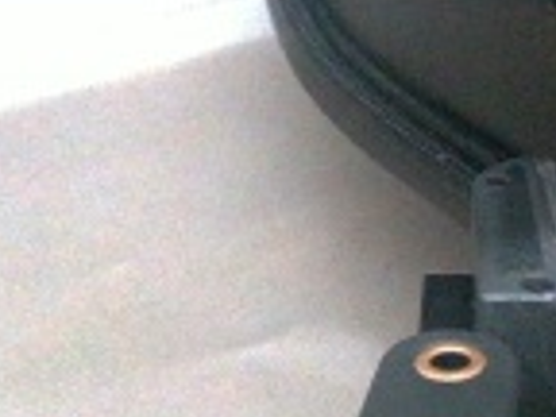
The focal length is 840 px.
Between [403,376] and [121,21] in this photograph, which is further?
[121,21]

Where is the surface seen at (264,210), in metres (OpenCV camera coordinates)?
(-0.002, 0.000, 0.191)

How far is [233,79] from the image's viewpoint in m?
0.23

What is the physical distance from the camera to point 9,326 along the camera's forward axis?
182 millimetres

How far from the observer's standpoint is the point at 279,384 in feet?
0.52

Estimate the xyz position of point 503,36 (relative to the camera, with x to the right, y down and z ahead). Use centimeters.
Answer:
(2.7, -2.1, 9.7)

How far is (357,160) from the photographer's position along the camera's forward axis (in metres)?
0.20

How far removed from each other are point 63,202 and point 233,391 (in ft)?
0.23

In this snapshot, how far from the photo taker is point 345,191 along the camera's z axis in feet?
0.62

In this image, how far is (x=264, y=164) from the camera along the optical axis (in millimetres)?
203

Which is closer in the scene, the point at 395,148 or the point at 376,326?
the point at 395,148

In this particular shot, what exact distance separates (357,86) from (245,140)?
0.298 ft

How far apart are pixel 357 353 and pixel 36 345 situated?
6.3 cm

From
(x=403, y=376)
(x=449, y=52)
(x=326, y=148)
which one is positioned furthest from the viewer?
(x=326, y=148)

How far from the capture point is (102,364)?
169mm

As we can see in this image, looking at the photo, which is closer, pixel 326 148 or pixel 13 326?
pixel 13 326

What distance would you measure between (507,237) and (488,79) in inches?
1.05

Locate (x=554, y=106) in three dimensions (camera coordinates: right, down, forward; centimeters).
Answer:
(3.3, -1.2, 9.6)

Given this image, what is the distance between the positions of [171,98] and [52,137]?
0.099 feet

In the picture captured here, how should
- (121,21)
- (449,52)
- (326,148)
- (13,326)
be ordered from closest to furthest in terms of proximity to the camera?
(449,52) → (13,326) → (326,148) → (121,21)

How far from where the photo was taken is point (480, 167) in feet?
0.36

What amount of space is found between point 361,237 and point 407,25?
75 mm

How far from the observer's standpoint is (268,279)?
176mm
